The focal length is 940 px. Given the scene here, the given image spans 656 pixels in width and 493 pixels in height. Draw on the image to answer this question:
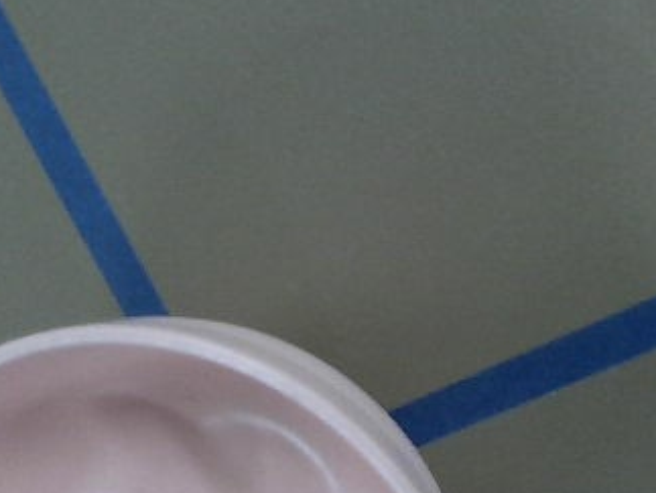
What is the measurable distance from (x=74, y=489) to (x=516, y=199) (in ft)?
0.37

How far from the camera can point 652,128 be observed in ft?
0.60

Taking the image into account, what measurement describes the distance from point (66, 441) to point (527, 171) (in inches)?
4.36

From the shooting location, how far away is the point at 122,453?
0.20 metres

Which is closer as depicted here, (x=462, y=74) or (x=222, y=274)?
(x=462, y=74)

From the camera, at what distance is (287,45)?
0.20 meters

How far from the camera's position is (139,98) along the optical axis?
0.21m

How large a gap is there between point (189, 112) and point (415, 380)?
7.6cm

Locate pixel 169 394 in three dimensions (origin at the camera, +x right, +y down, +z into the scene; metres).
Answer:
(-0.033, 0.031, 0.197)

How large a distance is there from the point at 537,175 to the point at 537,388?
45 mm

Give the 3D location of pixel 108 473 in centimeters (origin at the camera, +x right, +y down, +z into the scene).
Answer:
(-4.7, 4.9, 20.4)

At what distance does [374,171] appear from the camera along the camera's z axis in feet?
0.65

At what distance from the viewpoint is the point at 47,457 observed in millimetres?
198

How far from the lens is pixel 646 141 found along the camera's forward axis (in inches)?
7.25

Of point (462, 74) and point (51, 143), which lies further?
point (51, 143)

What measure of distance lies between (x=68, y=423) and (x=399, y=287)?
7.4cm

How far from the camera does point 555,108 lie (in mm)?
187

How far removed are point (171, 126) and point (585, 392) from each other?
0.346 feet

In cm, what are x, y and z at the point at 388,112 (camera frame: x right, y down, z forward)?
(1.3, -2.8, 19.5)

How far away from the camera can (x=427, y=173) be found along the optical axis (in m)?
0.20
